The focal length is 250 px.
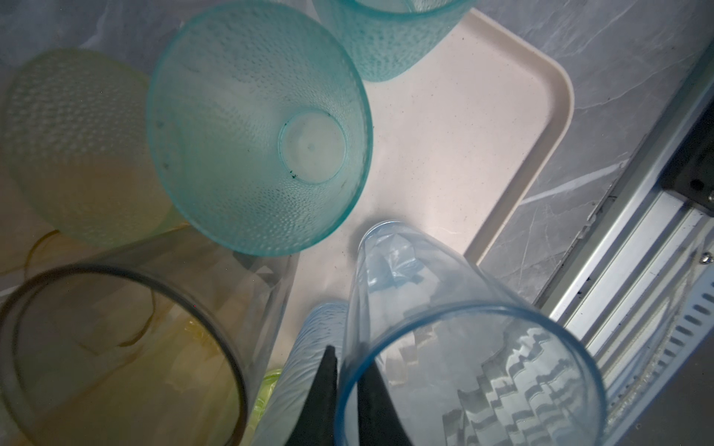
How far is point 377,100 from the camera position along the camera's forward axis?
188 mm

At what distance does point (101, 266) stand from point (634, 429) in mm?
433

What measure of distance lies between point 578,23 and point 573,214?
0.426 feet

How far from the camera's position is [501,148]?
19.2cm

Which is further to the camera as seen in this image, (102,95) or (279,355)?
(279,355)

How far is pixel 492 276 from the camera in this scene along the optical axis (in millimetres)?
198

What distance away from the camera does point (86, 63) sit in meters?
0.099

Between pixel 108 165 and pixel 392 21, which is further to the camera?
pixel 108 165

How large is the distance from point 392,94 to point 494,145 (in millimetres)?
86

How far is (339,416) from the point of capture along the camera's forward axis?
0.250ft

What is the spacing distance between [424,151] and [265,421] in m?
0.188

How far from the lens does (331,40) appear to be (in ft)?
0.260

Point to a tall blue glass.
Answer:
[463, 367]

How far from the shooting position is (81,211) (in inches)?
4.43

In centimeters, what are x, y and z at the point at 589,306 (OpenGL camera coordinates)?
(21.6, -7.3, -22.4)

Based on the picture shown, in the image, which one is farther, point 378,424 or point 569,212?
point 569,212

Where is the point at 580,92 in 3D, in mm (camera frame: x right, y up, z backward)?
(172, 87, -184)

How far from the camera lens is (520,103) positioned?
7.25 inches
